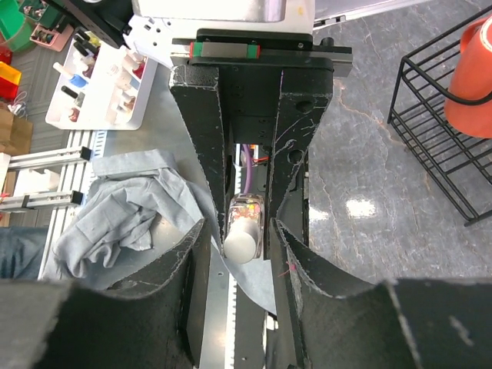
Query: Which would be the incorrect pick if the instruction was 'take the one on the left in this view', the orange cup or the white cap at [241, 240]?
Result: the orange cup
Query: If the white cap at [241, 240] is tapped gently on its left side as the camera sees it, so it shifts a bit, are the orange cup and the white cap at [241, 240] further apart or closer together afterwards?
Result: closer together
